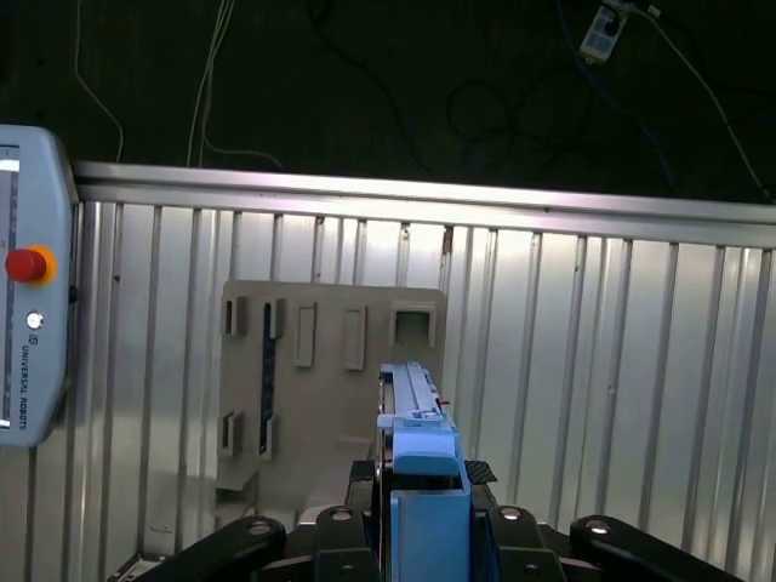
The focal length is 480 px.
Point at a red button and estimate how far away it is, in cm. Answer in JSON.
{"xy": [26, 266], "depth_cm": 41.0}
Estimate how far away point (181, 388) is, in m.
0.465
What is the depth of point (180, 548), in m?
0.470
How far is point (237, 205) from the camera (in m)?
0.453
